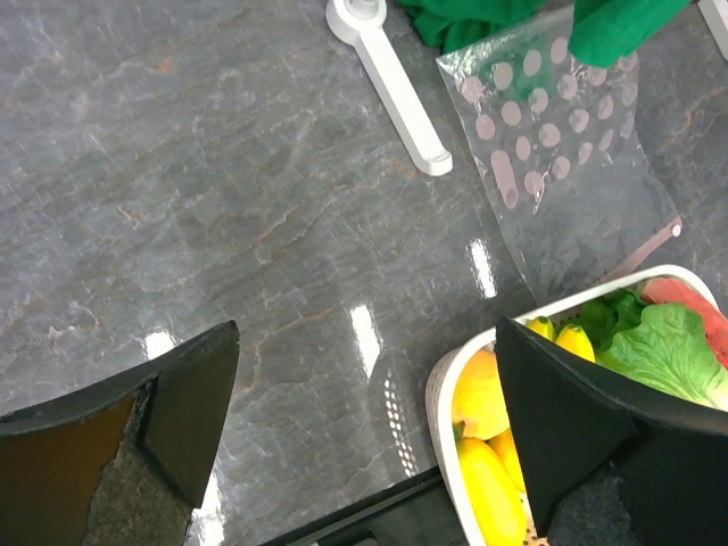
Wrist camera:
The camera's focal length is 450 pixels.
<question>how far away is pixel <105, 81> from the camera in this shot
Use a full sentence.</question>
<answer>From where the picture was taken, pixel <105, 81> is about 38.4 cm away.</answer>
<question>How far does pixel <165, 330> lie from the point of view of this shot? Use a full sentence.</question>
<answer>In camera coordinates, pixel <165, 330> has a depth of 38.1 cm.</answer>
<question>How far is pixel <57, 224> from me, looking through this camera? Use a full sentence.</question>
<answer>The distance from the camera to pixel <57, 224> is 36.2 cm.</answer>
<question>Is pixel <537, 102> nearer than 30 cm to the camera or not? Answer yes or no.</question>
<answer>No</answer>
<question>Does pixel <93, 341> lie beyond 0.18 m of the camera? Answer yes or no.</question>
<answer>Yes</answer>
